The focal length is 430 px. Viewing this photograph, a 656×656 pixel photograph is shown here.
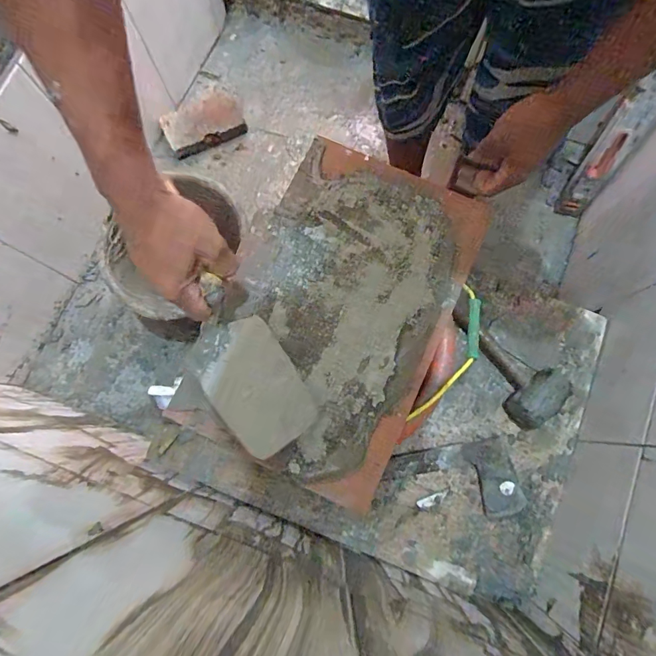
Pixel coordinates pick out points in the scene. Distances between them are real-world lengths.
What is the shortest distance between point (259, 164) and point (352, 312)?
0.728 metres

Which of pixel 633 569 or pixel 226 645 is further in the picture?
pixel 633 569

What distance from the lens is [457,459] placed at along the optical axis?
674 mm

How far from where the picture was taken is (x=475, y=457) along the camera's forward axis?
672 mm

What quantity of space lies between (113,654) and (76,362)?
2.705ft

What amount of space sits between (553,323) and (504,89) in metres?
0.374

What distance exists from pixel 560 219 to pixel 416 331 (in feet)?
2.515

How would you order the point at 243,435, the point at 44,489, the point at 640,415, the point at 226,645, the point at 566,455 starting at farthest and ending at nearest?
the point at 566,455
the point at 640,415
the point at 44,489
the point at 243,435
the point at 226,645

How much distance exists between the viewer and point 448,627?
494 millimetres

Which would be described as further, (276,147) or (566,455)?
(276,147)

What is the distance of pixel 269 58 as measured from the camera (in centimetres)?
115.8

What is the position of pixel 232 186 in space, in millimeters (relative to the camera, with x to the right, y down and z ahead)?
(-236, -351, 1058)

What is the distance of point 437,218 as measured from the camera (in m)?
0.519

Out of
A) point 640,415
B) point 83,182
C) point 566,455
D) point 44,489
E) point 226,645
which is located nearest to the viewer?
point 226,645

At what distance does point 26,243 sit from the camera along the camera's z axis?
801 mm

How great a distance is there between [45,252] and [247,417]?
0.683m

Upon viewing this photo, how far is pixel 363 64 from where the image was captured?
1164 mm

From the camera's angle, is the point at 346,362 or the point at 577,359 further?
the point at 577,359

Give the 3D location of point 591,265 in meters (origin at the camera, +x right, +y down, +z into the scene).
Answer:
(0.547, -0.130, 0.885)

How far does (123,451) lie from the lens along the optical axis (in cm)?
76.0

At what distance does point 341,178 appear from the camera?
1.789 feet

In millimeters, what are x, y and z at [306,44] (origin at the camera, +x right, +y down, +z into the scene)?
(-60, -788, 1188)

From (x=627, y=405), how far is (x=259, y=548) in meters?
0.530
